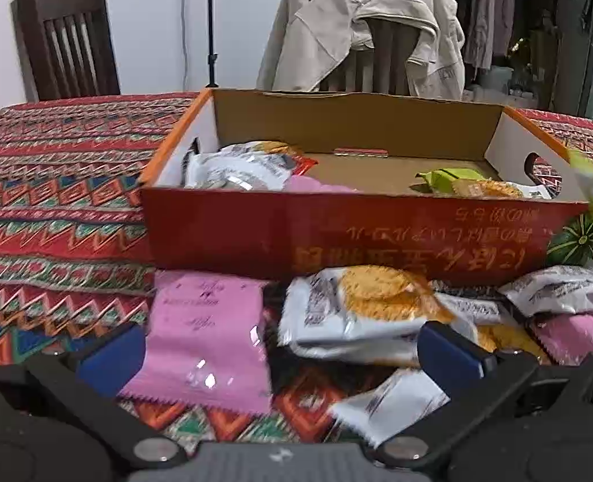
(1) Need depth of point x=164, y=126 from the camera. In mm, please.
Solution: ~520 mm
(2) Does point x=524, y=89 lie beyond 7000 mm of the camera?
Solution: no
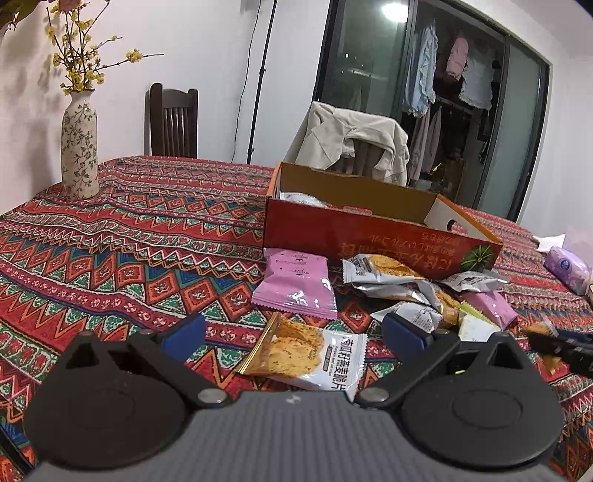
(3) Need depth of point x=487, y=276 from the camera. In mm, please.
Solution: ~281 mm
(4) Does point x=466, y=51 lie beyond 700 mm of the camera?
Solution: yes
